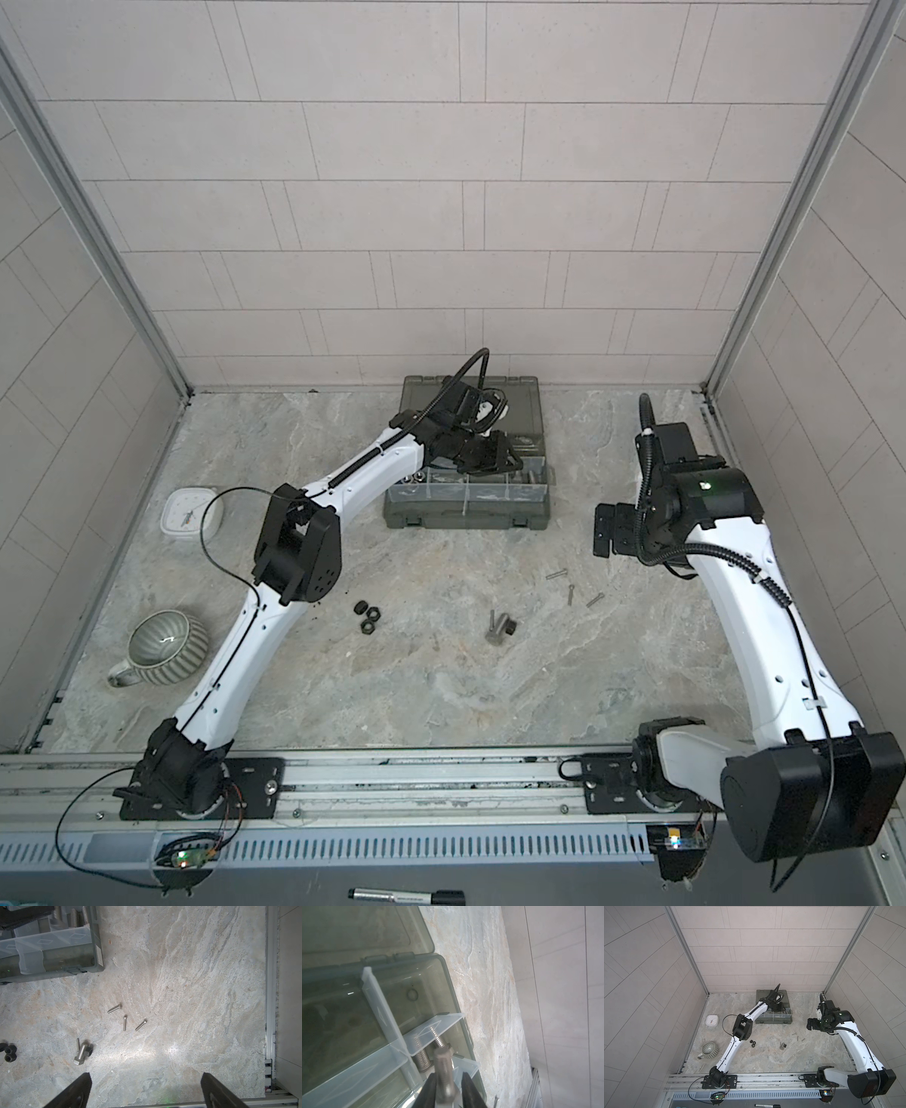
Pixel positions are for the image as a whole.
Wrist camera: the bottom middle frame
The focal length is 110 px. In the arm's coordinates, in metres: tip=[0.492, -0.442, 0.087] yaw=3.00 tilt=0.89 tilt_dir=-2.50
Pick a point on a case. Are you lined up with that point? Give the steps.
Case: pixel (426, 979)
Going straight down, the gripper lands at: (414, 1061)
Offset right in the picture ≈ 0.012 m
Offset up in the picture ≈ 0.101 m
Picture right, in the arm's axes = (cos(yaw), sin(yaw)) = (cos(3.00), sin(3.00)) = (-0.990, 0.141)
Picture up, in the arm's axes = (-sin(yaw), cos(yaw)) = (-0.141, -0.990)
Move = offset right × picture right + offset up × picture up = 0.012 × (-0.990, 0.141) + 0.101 × (-0.141, -0.990) = (-0.026, -0.098) m
Goal = tip + move = (0.492, -0.442) + (-0.026, -0.098) = (0.466, -0.540) m
Length of the move = √((-0.026)² + (-0.098)²) = 0.101 m
Lined up (within 0.02 m)? 0.101 ≥ 0.02, so no
